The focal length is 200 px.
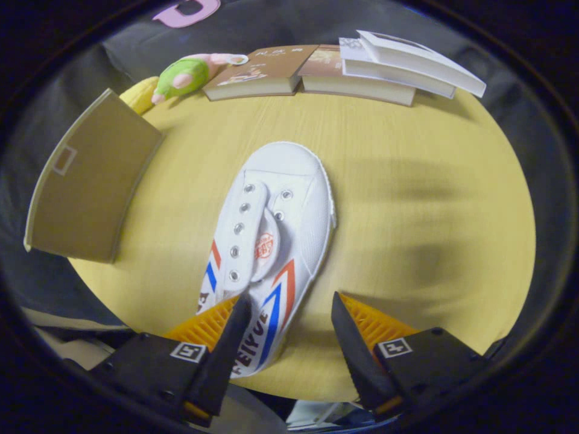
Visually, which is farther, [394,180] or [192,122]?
[192,122]

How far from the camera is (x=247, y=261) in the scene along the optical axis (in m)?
0.134

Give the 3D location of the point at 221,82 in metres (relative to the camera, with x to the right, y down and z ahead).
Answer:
(-0.117, -0.269, 0.250)

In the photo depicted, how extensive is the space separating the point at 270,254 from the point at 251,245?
0.015 meters

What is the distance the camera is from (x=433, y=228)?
0.507ft

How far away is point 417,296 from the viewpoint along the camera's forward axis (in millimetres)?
142

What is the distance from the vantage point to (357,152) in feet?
0.639

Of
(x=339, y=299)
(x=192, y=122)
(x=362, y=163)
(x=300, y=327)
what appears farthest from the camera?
(x=192, y=122)

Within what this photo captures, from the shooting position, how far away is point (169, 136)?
285mm

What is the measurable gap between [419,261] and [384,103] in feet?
0.782

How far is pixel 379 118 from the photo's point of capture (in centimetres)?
20.3

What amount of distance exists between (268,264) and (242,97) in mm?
310

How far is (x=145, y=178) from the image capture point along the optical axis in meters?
0.264

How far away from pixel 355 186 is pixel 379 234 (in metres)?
0.057

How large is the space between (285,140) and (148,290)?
0.287 meters

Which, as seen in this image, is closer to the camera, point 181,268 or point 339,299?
point 339,299

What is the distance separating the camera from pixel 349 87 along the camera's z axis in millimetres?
213

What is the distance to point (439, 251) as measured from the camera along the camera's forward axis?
0.148m

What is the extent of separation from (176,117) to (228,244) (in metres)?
0.356

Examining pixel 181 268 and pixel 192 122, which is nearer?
pixel 181 268

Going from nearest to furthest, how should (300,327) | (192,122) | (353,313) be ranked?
(353,313)
(300,327)
(192,122)

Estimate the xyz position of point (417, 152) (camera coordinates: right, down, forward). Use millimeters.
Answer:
(144, -85, 178)

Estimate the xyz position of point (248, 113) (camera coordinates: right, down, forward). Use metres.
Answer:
(-0.060, -0.177, 0.252)
